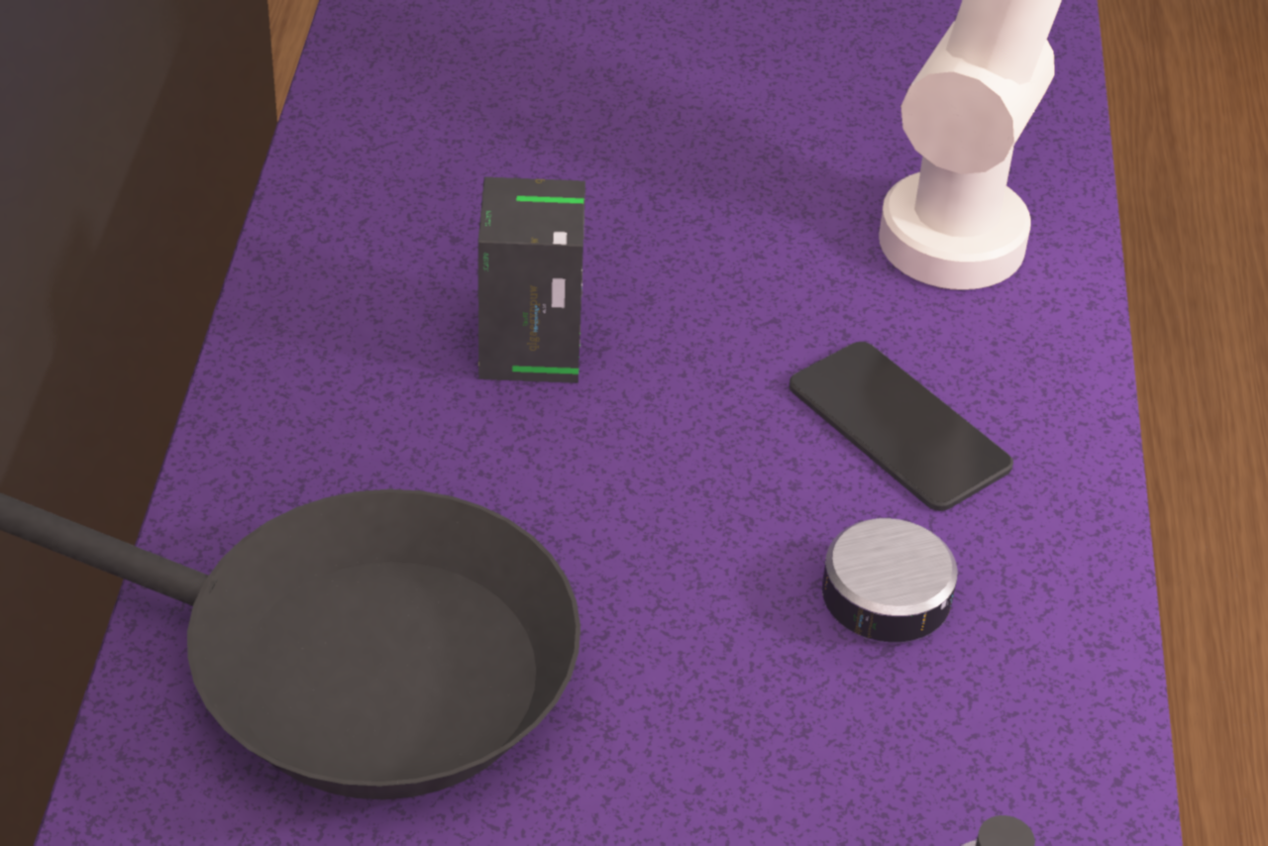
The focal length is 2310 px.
From the viewpoint of this photo, point (518, 822) is four feet away.
The direct distance between the can at (889, 581) and the pan at (363, 634) works out to one foot.
Point (1214, 424) lies at a distance from the phone at (900, 425) of about five feet.
